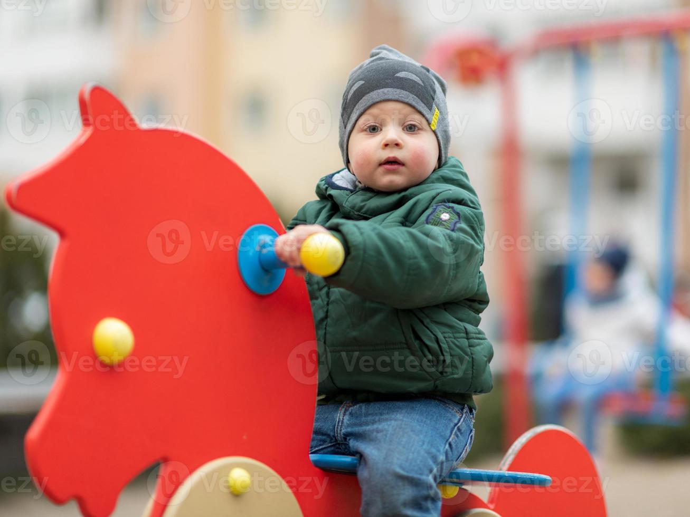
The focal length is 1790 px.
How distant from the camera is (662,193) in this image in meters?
11.1

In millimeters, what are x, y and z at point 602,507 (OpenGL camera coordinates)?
(768, -743, -5355)

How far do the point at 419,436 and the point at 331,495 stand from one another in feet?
1.29

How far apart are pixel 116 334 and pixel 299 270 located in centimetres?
50

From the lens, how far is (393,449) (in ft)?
12.5

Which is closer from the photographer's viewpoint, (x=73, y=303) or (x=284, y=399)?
(x=73, y=303)

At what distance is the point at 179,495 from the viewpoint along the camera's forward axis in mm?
3502

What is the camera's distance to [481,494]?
10804 millimetres

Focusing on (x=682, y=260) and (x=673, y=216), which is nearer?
(x=673, y=216)

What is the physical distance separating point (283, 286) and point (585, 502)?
62.1 inches

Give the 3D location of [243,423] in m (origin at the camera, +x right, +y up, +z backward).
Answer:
(-0.22, -0.36, -3.86)

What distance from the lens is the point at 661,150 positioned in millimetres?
14421

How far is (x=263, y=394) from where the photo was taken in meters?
3.96

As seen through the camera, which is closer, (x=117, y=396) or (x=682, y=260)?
(x=117, y=396)

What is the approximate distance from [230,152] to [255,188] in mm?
37961

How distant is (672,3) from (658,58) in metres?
28.9

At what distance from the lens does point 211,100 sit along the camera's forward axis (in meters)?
42.8

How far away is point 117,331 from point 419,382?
86 centimetres

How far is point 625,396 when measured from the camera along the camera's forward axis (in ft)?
35.3

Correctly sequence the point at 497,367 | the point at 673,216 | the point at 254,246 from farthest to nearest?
the point at 497,367 > the point at 673,216 > the point at 254,246

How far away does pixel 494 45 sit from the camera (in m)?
12.9

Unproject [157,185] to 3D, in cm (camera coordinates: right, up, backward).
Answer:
(-38, 15, -367)

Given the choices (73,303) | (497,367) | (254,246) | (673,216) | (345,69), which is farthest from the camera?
(345,69)
